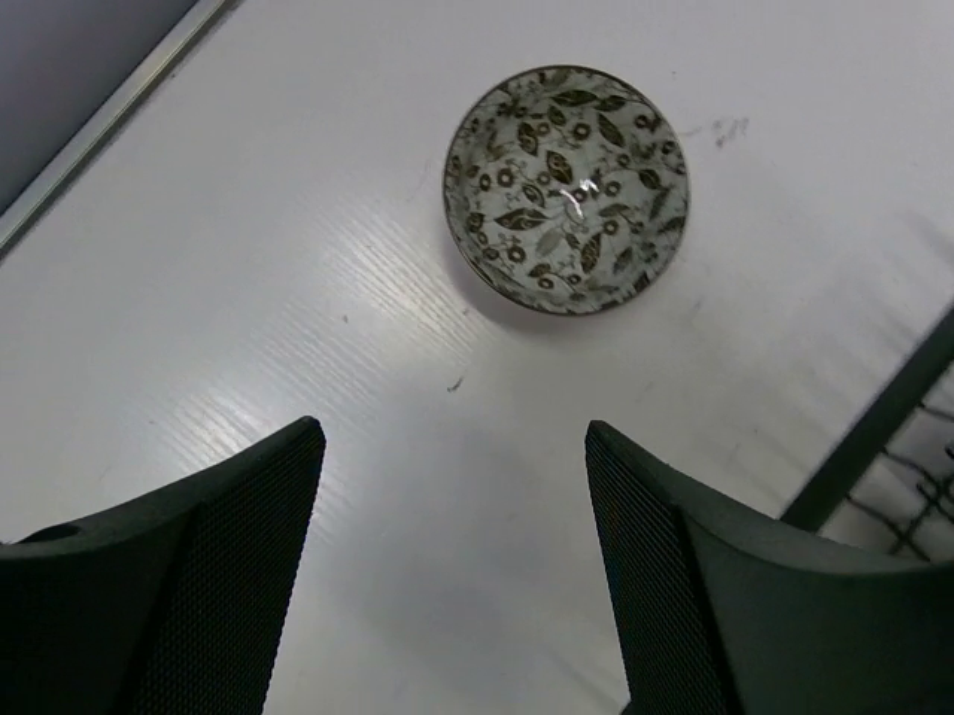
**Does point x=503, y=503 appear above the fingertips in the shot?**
No.

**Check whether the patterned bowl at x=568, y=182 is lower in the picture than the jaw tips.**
No.

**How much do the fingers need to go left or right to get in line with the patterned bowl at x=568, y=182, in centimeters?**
5.4 centimeters right, approximately.

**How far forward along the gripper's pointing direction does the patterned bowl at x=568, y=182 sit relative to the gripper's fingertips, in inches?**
It's 7.8 inches.

